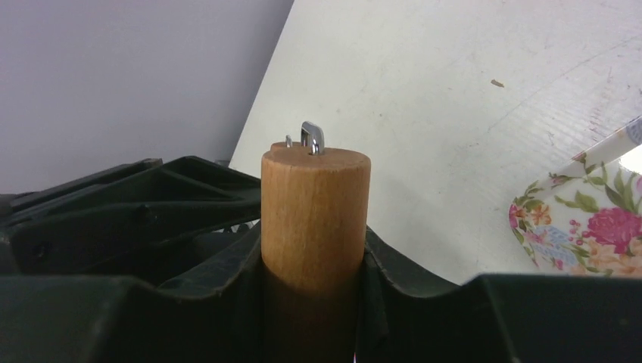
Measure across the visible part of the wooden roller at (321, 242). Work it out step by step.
Physical span ≈ 3.0 cm
Edge pixels: (261, 242), (363, 242)
Apparent span = 363 - 261 = 102 px
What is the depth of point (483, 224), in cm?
26.6
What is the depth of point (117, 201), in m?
0.14
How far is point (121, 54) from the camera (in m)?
0.51
